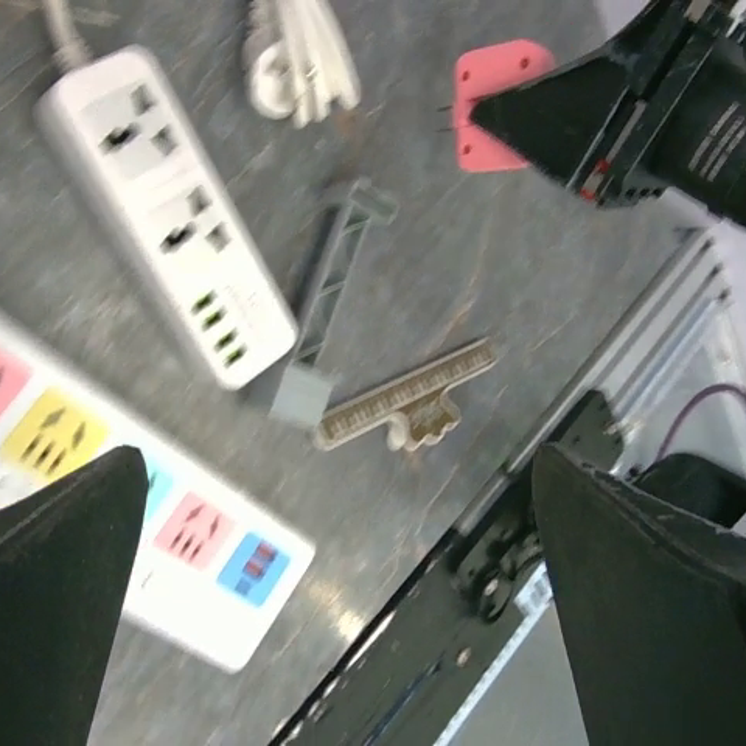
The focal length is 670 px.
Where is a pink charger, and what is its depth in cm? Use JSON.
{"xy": [501, 66], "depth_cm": 36.2}
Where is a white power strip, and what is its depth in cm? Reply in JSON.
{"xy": [112, 117], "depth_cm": 28.9}
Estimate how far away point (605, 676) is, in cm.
10.8
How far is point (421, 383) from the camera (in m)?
0.432
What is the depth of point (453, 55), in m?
0.430
